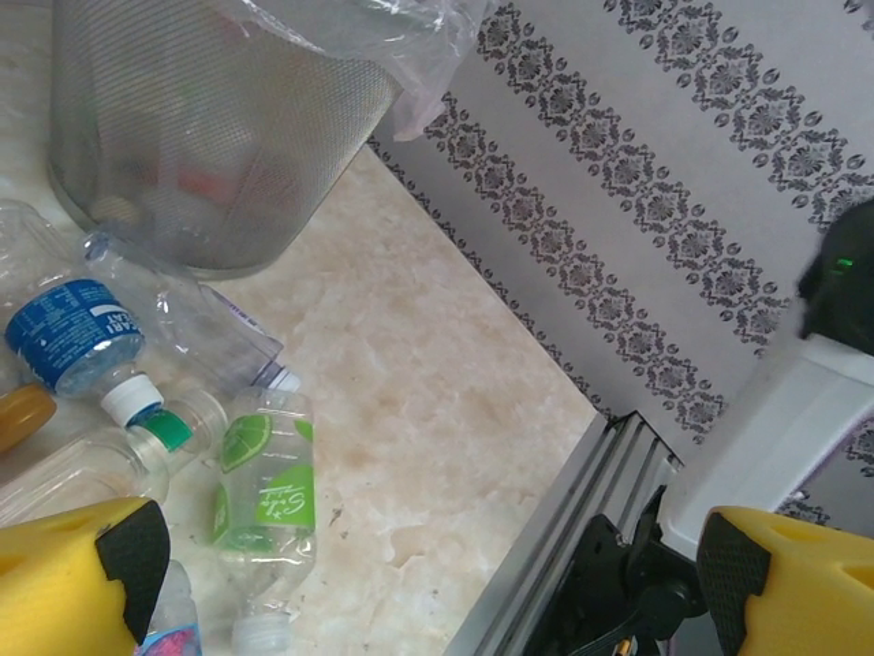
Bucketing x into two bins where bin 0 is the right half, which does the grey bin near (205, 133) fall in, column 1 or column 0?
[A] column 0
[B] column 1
[B]
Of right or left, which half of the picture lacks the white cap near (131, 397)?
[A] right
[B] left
[A]
